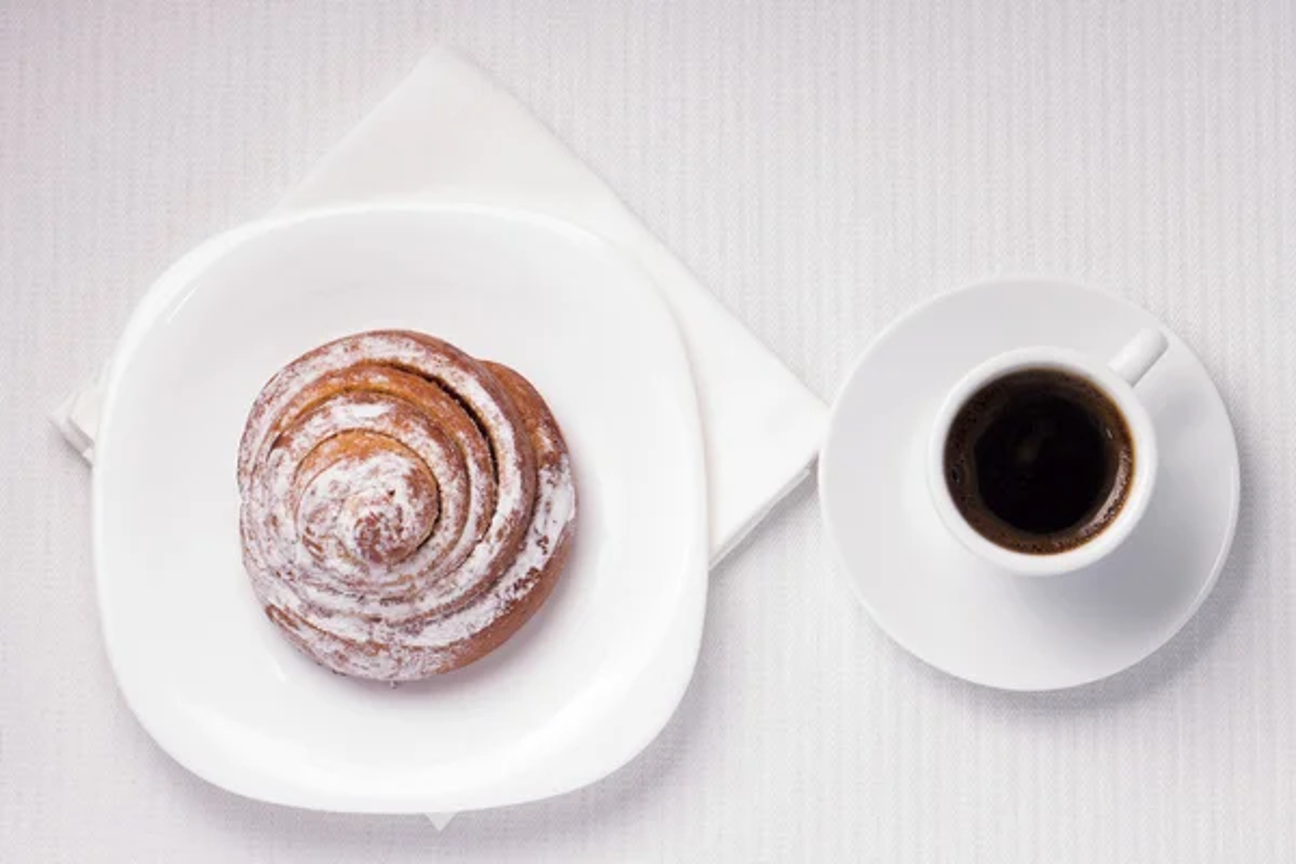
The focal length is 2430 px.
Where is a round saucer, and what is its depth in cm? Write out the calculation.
Location: (962, 582)
Edge pixels: (841, 396), (1204, 599)
Size in pixels = √((1204 − 841)² + (599 − 396)²) = 416 px
Actual size ≈ 12.8 cm
Depth = focal length × actual size / size in pixels = 2430 × 12.8 / 416 = 74.8 cm
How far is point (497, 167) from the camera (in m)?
0.77
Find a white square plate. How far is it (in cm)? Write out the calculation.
Location: (197, 536)
Edge pixels: (98, 541), (703, 484)
Size in pixels = √((703 − 98)² + (541 − 484)²) = 608 px
Actual size ≈ 18.9 cm
Depth = focal length × actual size / size in pixels = 2430 × 18.9 / 608 = 75.5 cm
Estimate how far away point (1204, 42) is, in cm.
78.5
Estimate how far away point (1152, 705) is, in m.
0.78
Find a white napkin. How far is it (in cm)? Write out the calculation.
Location: (547, 180)
Edge pixels: (353, 135), (819, 439)
Size in pixels = √((819 − 353)² + (439 − 135)²) = 556 px
Actual size ≈ 17.6 cm
Depth = focal length × actual size / size in pixels = 2430 × 17.6 / 556 = 76.9 cm
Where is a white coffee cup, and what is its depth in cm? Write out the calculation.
Location: (1124, 402)
Edge pixels: (973, 551), (1156, 331)
Size in pixels = √((1156 − 973)² + (551 − 331)²) = 286 px
Actual size ≈ 8.3 cm
Depth = focal length × actual size / size in pixels = 2430 × 8.3 / 286 = 70.5 cm
